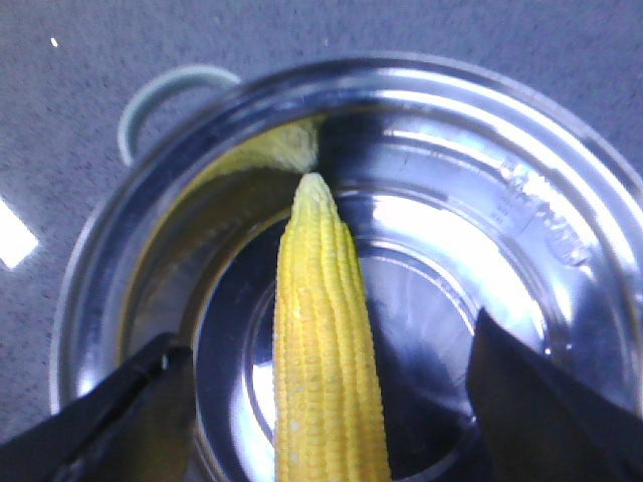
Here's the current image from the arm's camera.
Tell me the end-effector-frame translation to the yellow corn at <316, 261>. The gripper should go 0.5cm to the left, 2.5cm down and 11.5cm forward.
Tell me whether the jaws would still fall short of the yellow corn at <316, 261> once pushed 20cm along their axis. no
